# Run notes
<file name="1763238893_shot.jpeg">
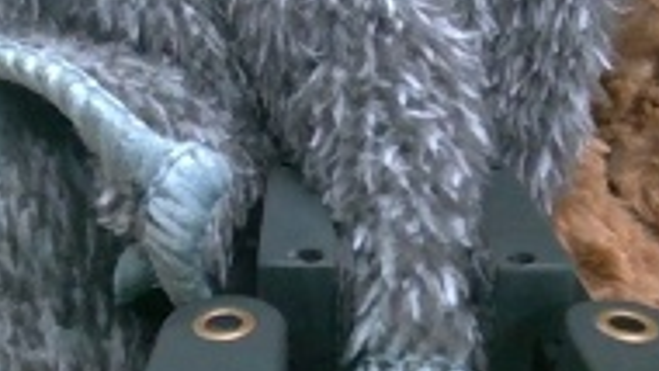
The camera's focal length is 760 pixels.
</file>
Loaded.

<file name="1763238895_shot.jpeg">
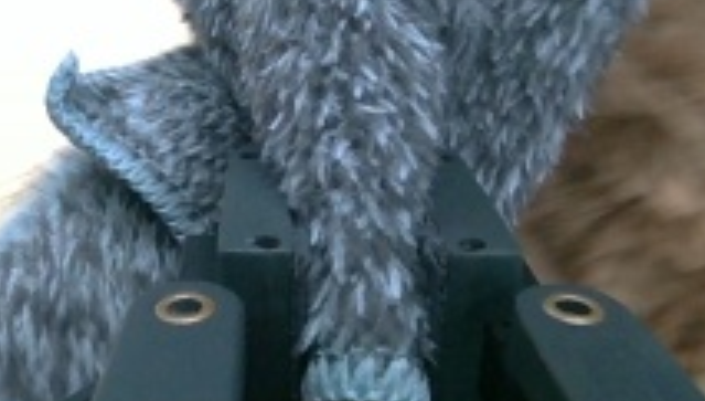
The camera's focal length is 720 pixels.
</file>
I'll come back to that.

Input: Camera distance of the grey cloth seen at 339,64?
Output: 0.095m.
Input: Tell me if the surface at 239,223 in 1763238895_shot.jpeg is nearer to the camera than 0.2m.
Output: Yes
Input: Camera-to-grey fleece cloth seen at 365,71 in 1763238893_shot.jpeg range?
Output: It's 0.092m away.
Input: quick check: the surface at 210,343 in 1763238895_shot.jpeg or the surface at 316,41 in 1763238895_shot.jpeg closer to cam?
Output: The surface at 210,343 in 1763238895_shot.jpeg is closer.
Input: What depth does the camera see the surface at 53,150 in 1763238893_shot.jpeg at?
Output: It's roughly 0.103m from the lens.
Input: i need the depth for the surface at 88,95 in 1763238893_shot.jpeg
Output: I'd estimate 0.093m.
